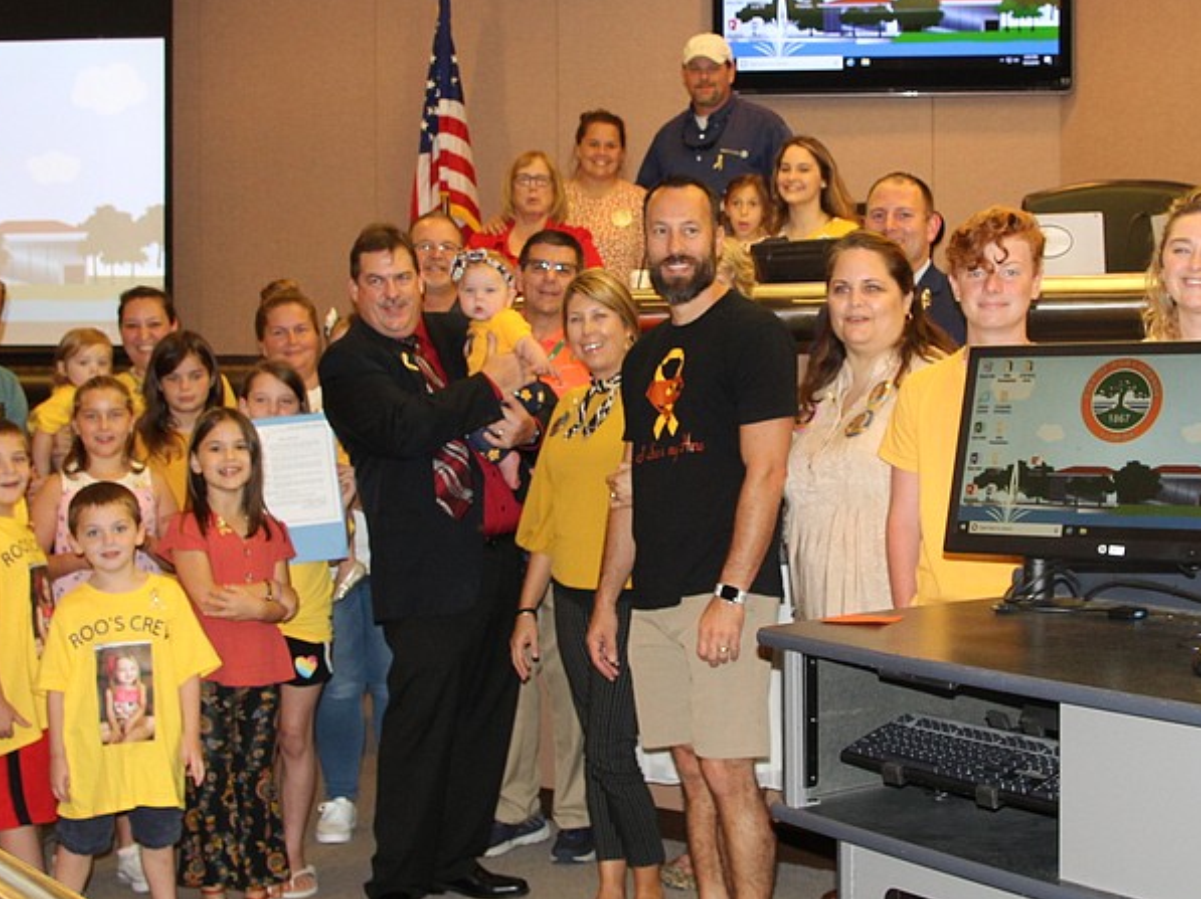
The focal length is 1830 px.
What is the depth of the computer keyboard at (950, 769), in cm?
253.3
